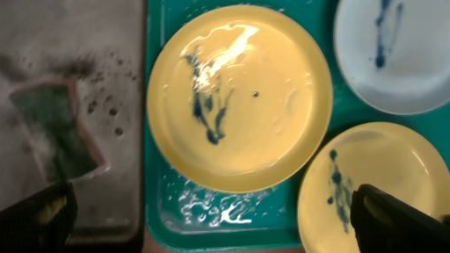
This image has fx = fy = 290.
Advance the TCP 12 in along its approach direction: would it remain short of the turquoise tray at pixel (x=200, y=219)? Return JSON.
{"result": false}
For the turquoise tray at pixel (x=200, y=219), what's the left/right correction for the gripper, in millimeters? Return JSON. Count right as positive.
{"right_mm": -15}
